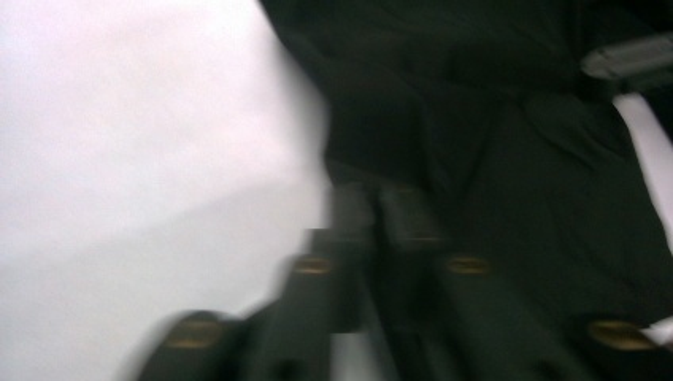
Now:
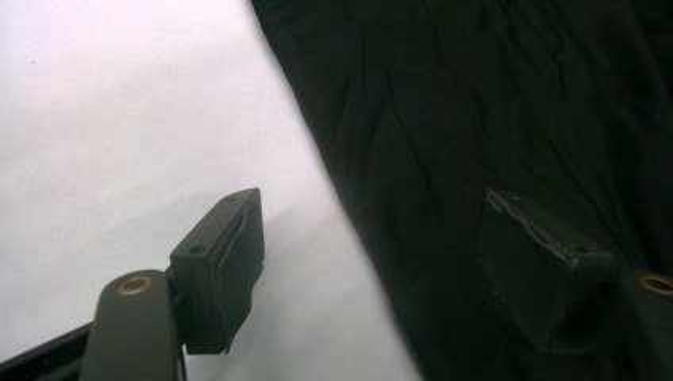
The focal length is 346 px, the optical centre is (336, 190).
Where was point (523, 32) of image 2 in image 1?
out of view
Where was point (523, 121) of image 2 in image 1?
[429, 17]
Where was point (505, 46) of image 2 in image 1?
out of view
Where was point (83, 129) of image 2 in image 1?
out of view
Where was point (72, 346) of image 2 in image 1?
on the gripper
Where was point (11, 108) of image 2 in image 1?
out of view
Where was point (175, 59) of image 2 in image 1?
out of view
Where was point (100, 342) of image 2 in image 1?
on the gripper
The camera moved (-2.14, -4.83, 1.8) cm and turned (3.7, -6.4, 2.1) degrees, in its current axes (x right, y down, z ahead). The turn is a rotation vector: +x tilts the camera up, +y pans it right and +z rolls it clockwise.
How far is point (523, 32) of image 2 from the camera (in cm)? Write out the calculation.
In image 1: out of view, so can't triangulate
Depth ≈ 18.1 cm
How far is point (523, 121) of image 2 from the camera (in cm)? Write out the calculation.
In image 1: (429, 17)
Lens distortion: small
Without the rotation = (429, 17) rotated by (-3.7, 6.4, -2.1) degrees = (462, 35)
Shift in y = 35 − 121 = -86 px
Pixels from centre = 35 − 190 = -155 px
Depth = (focal length × move down − pixels from centre × move ahead) ÷ shift = (346 × (-4.83) − (-155) × 1.8) ÷ (-86) = (-1671.18 − (-279)) ÷ (-86) = -1392.18 ÷ (-86) = 16.2 cm
